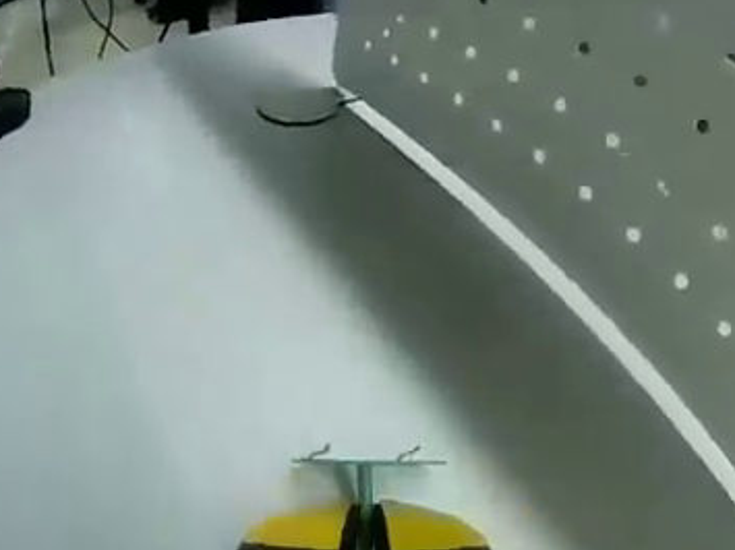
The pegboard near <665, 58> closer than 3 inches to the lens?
No
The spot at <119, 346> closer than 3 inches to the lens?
No
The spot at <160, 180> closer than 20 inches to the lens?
Yes
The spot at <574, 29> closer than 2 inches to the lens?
No
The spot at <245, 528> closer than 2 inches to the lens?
No
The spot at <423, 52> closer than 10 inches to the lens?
Yes
